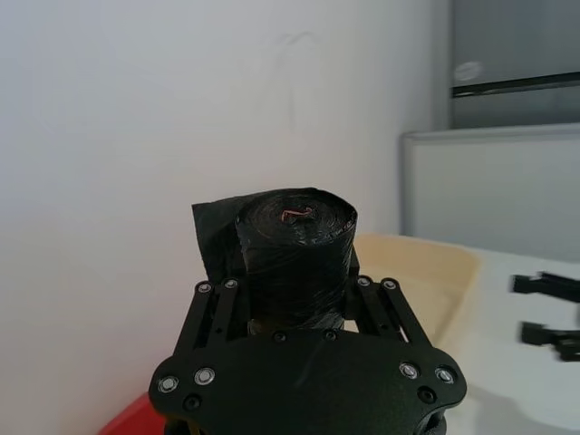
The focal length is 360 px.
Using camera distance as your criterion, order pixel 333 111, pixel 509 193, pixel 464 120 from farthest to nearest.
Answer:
pixel 464 120 > pixel 509 193 > pixel 333 111

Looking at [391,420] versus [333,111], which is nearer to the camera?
[391,420]

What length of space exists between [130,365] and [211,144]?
265mm

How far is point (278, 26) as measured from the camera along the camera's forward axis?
0.49 meters

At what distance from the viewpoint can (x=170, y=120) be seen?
38.5cm

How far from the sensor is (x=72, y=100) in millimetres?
310

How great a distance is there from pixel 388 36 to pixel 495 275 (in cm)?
57.8

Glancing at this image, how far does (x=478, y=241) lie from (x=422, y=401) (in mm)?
961

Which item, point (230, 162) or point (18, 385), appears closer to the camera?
point (18, 385)

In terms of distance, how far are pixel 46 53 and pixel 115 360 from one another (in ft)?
0.98

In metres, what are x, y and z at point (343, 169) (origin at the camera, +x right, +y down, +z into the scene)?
(0.100, -0.082, 0.698)

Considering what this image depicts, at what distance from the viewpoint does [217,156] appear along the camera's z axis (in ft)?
1.45

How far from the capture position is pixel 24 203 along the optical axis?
0.29m

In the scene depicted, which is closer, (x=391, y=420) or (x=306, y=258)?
(x=391, y=420)

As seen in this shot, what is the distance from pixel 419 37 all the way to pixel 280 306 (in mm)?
1004

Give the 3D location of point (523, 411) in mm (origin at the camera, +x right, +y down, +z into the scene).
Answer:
(282, 244, 431)

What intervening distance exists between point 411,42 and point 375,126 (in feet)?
0.96

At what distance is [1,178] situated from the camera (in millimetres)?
281

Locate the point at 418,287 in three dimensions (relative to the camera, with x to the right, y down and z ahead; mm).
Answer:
(227, 136, 639)

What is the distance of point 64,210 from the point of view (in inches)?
12.52

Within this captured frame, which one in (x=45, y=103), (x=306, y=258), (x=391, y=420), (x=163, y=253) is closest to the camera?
(x=391, y=420)

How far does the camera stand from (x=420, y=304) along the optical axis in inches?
23.36

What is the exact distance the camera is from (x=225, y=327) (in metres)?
0.13
